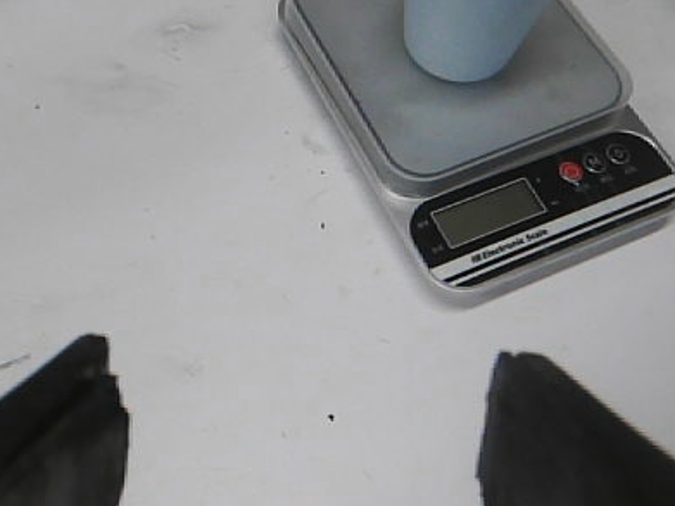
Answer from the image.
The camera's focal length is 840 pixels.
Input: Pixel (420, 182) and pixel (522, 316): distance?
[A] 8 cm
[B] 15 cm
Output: A
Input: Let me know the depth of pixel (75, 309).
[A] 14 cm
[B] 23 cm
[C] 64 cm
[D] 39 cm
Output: D
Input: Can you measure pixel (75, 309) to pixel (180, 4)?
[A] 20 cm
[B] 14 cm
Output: A
